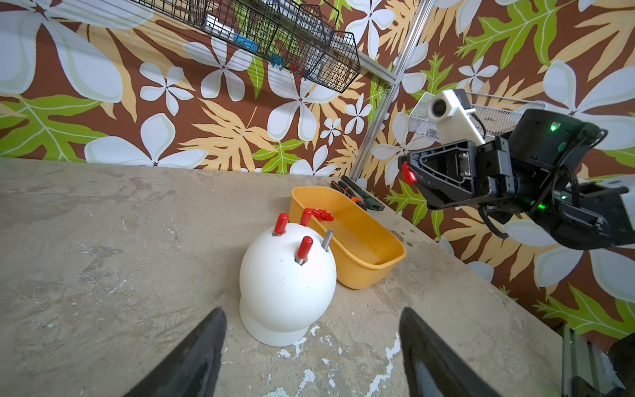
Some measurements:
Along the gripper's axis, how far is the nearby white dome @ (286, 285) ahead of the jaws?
Approx. 9.8 cm
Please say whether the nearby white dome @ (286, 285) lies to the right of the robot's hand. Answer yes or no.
No
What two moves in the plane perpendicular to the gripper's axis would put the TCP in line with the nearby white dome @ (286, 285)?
Left: 2.8 cm / down: 8.8 cm
